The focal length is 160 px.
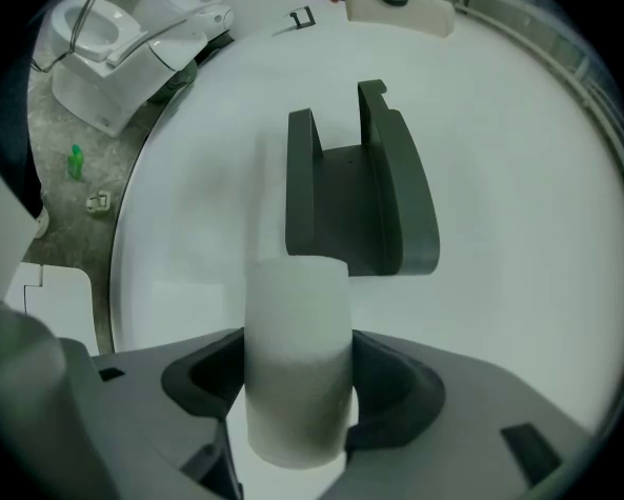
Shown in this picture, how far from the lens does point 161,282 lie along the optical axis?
0.28m

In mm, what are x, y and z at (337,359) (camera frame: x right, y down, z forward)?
(15, 64, 82)

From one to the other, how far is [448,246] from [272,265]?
184 millimetres

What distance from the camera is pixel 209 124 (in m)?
0.29

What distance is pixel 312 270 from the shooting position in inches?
3.39

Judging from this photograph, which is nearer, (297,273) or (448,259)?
(297,273)

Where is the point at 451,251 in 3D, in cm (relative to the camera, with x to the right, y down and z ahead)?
(15.5, 0.1, 14.5)

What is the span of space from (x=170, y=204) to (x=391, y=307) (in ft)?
1.55

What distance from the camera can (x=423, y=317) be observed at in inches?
5.66

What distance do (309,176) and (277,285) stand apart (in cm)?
8.4

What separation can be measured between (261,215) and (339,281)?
0.17 m

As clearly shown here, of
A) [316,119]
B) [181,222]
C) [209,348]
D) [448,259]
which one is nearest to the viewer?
[209,348]

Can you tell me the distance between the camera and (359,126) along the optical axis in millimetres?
198

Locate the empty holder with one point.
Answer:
(358, 181)

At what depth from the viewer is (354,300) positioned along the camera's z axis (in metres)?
0.17

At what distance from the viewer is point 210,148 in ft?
0.91

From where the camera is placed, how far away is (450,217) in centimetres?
14.9

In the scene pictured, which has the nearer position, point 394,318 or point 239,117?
point 394,318
